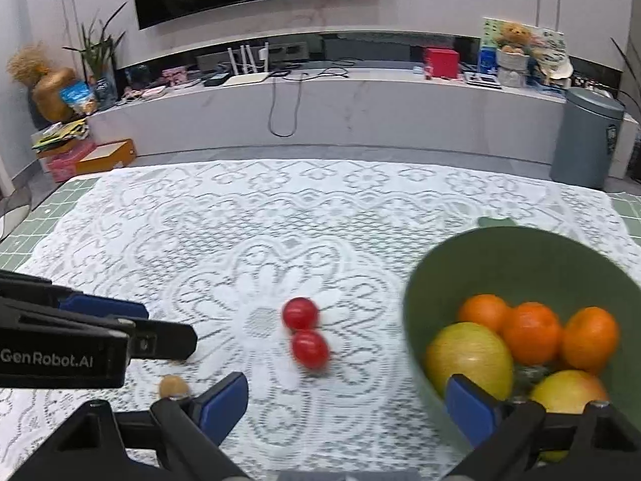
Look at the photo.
The red fruit @ (310, 351) has a width of 2.8 cm.
From the lens, the red fruit @ (310, 351) is about 27.4 cm away.
In this photo, of the green bowl @ (516, 263) and the yellow fruit @ (469, 349), the one closer to the camera is the yellow fruit.
